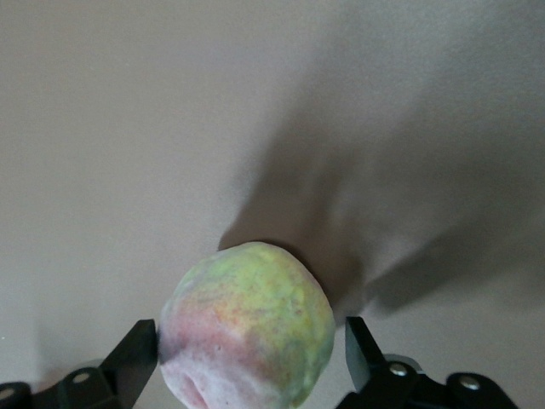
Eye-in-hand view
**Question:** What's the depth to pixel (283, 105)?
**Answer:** 134 millimeters

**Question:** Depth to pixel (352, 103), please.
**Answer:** 124 millimeters

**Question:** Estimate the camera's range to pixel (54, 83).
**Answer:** 179 millimeters

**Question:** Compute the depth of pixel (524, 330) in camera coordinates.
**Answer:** 128 millimeters

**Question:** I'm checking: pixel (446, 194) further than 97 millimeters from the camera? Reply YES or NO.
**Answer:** YES

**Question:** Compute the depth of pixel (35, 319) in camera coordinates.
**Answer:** 297 millimeters

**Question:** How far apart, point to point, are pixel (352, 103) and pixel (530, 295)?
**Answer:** 99 millimeters

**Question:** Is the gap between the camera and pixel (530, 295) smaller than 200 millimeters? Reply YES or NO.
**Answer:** YES

